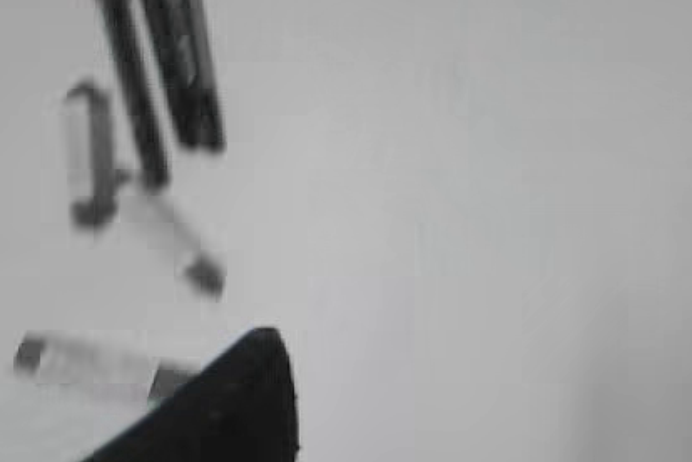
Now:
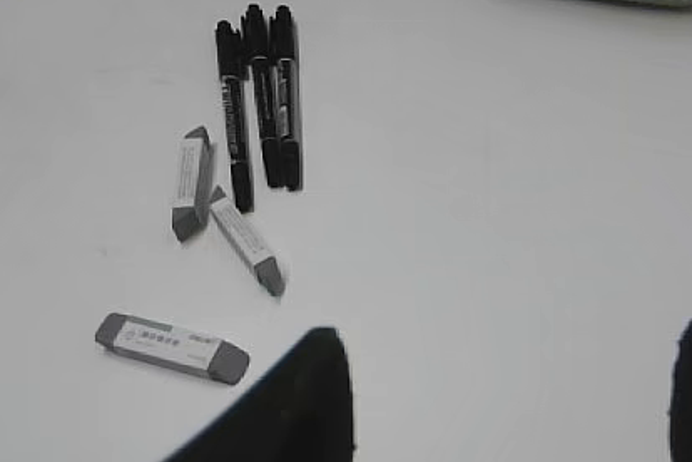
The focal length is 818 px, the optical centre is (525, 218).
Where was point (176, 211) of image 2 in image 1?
[74, 204]
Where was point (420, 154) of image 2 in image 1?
[364, 87]
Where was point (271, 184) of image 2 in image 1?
[186, 144]
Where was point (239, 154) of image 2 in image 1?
[139, 105]
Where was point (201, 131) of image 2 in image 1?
[85, 87]
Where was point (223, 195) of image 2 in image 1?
[127, 176]
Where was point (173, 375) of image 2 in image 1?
[109, 405]
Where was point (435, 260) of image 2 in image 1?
[392, 239]
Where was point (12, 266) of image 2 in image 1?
out of view
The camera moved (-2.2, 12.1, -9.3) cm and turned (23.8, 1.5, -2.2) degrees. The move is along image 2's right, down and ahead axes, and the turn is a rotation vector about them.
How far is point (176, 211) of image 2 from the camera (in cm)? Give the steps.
Same point in image 1: (74, 204)
Lens distortion: small
Corrected for the turn = (74, 204) rotated by (-23.8, -1.5, 2.2) degrees = (2, 544)
Disparity in y = 544 - 211 = 333 px
Pixels from centre = 544 - 218 = 326 px
Depth = (focal length · move down - pixels from centre · move ahead) / disparity = (818 · 12.1 - 326 · (-9.3)) / 333 = (9897.8 - (-3031.8)) / 333 = 12929.6 / 333 = 38.8 cm
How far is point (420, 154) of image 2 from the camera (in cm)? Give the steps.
Same point in image 1: (364, 87)
Lens distortion: small
Corrected for the turn = (364, 87) rotated by (-23.8, -1.5, 2.2) degrees = (337, 426)
Disparity in y = 426 - 154 = 272 px
Pixels from centre = 426 - 218 = 208 px
Depth = (focal length · move down - pixels from centre · move ahead) / disparity = (818 · 12.1 - 208 · (-9.3)) / 272 = (9897.8 - (-1934.4)) / 272 = 11832.2 / 272 = 43.5 cm
